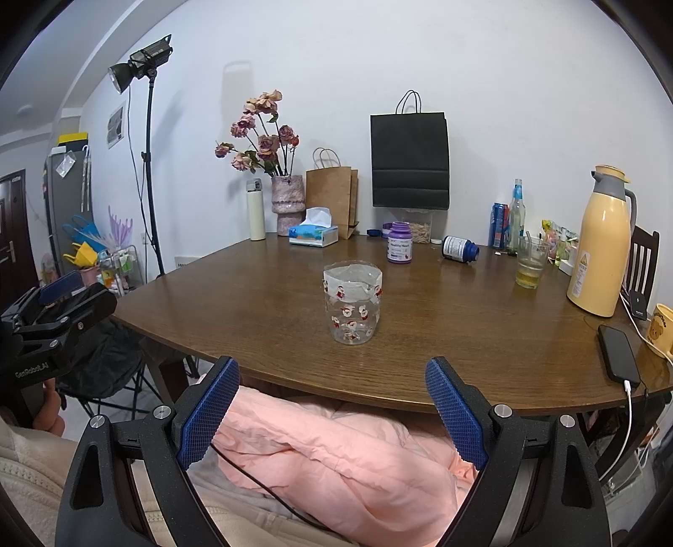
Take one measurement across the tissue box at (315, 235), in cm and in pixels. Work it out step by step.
True size ≈ 16.4 cm
Opposite edges: (288, 234), (338, 236)
Apparent size = √((338 − 288)² + (236 − 234)²) = 50 px
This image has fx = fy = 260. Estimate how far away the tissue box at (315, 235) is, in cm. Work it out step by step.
Distance = focal length × true size / apparent size = 260 × 16.4 / 50 = 85.3 cm
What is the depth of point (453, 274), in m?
0.555
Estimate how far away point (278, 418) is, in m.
0.250
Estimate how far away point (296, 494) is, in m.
0.208
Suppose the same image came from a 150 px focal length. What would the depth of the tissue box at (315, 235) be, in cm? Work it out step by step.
Distance = focal length × true size / apparent size = 150 × 16.4 / 50 = 49.2 cm
